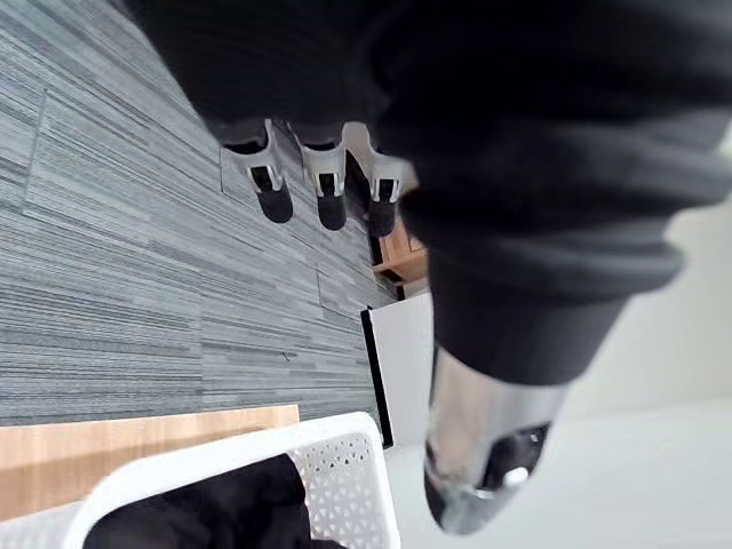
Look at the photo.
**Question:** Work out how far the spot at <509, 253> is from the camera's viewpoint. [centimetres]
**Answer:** 4.7 centimetres

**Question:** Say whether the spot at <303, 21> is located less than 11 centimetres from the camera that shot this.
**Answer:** Yes

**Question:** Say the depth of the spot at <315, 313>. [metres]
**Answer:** 1.385 metres

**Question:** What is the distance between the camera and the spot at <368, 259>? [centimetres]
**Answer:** 211.1 centimetres

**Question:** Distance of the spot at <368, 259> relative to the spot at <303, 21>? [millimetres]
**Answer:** 2068 millimetres

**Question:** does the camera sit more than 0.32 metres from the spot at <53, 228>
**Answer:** Yes

